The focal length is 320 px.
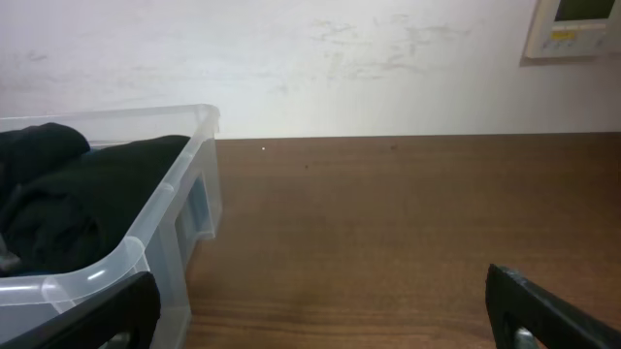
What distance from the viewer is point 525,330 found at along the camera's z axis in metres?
0.069

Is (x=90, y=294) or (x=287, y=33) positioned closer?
(x=90, y=294)

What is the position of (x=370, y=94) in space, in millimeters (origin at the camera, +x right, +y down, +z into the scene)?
(115, -145, 580)

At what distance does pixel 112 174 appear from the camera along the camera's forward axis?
0.811ft

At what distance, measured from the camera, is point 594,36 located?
505 mm

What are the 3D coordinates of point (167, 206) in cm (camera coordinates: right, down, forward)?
(-9.3, 2.2, 20.9)

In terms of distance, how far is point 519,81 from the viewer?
55.6 cm

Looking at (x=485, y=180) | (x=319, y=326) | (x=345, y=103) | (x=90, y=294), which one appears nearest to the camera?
(x=90, y=294)

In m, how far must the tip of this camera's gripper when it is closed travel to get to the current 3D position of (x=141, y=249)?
0.119

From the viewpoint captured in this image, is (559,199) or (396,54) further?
(396,54)

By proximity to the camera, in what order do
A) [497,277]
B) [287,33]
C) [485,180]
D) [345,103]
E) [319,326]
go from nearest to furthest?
[497,277] < [319,326] < [485,180] < [287,33] < [345,103]

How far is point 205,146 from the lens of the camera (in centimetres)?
31.2

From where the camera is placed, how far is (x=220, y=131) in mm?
634

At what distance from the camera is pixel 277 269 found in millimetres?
330

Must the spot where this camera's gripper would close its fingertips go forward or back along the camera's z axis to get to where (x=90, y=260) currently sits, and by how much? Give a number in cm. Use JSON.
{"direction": "forward", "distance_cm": 9.7}

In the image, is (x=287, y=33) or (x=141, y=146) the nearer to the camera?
(x=141, y=146)

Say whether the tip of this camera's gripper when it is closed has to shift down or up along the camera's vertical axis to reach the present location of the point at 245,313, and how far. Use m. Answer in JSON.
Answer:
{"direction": "down", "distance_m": 0.093}

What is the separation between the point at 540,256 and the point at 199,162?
36.5 cm

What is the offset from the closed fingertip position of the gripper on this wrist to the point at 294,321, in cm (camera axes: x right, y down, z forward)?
(-1.1, 9.6, 18.1)

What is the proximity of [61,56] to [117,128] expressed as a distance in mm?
342

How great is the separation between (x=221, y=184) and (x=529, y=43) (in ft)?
1.825

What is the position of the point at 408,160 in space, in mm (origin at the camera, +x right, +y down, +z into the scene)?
(169, -22, 529)

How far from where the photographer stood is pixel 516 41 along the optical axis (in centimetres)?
52.3

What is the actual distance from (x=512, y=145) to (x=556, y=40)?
0.181 m

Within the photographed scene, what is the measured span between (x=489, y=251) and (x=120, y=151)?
0.391 m

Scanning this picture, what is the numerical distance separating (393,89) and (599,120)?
15.42 inches

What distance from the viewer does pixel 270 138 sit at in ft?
2.084
